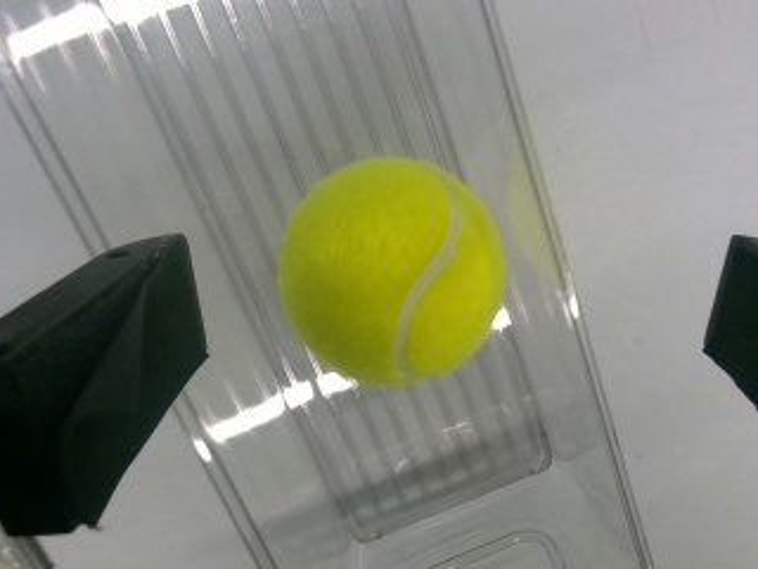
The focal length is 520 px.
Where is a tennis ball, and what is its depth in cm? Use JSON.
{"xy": [394, 266], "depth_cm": 12.6}
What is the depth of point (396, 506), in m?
0.216
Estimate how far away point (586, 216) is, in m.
0.201
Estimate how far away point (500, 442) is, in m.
0.217
